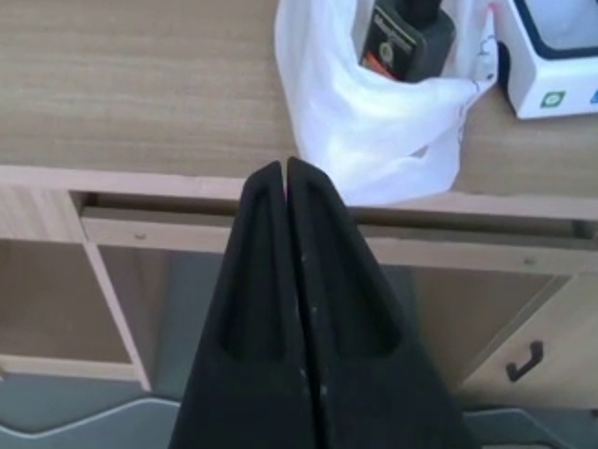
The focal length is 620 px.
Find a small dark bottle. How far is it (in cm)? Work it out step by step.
Pixel: (411, 30)
Opposite edges: (374, 10), (453, 29)
Size in pixels = √((453 − 374)² + (29 − 10)²) = 81 px
True size ≈ 6.1 cm
Depth = focal length × true size / size in pixels = 620 × 6.1 / 81 = 46.7 cm
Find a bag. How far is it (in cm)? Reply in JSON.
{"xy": [378, 126], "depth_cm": 40.8}
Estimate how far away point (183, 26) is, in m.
0.605
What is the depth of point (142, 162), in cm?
50.6
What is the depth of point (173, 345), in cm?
117.2
